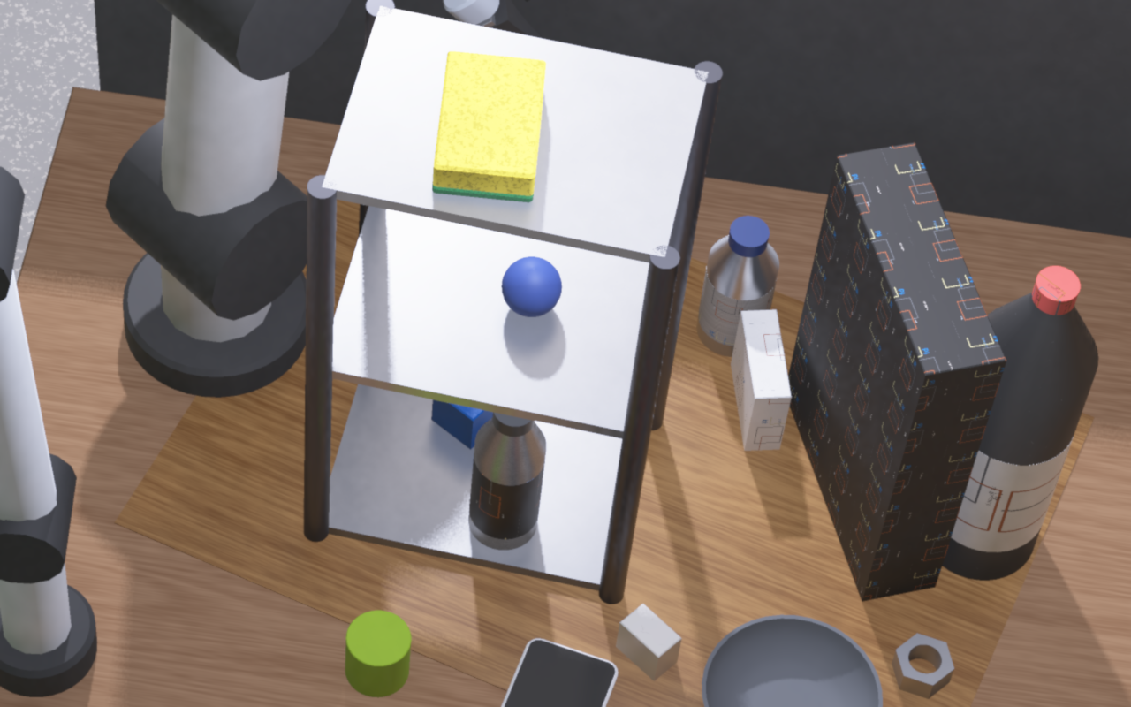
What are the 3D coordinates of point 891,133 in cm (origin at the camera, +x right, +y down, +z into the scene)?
(27.8, -18.8, 273.1)

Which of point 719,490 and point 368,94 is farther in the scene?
point 719,490

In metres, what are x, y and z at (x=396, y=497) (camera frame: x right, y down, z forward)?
(-0.127, 0.108, 2.397)

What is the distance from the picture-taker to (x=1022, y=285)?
2572 mm

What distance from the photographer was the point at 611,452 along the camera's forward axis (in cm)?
243.5

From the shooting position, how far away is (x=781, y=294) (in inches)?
100.30

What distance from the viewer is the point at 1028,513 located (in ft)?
7.661

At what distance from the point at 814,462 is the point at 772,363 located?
0.282 feet

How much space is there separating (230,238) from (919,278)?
49.8 centimetres

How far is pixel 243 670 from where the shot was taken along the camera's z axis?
2313 millimetres

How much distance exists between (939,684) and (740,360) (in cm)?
30.1

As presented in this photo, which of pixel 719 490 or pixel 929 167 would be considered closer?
pixel 719 490

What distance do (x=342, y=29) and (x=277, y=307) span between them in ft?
1.144

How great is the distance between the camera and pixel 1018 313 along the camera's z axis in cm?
220.5

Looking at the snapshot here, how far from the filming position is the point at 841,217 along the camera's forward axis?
7.449 feet

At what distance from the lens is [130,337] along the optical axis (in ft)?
8.032

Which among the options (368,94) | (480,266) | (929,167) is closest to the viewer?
(368,94)
